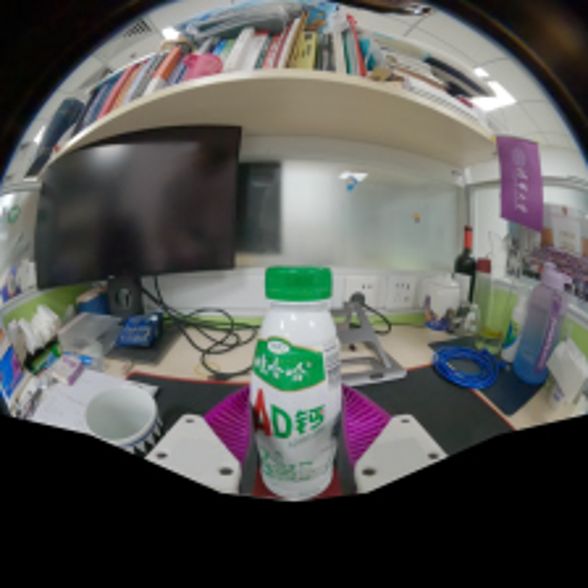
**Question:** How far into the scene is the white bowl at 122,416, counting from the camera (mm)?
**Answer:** About 145 millimetres.

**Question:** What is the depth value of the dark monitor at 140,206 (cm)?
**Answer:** 36.0 centimetres or so.

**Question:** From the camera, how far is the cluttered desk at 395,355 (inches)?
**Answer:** That's 16.8 inches.

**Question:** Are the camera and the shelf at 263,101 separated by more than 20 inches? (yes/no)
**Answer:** No

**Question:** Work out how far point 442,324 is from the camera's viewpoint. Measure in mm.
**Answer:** Depth: 485 millimetres.

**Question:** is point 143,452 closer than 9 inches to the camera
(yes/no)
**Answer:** Yes

